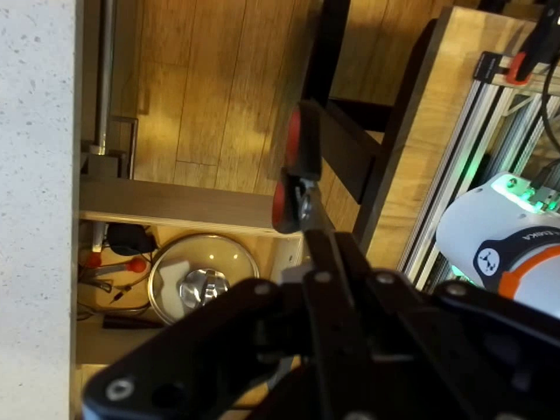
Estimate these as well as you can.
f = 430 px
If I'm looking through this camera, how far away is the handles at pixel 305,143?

7.6 inches

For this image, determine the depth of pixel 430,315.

4.1 inches

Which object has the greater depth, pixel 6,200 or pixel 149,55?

Pixel 149,55

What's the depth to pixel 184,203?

22.5 inches

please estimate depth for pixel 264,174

56.1 inches

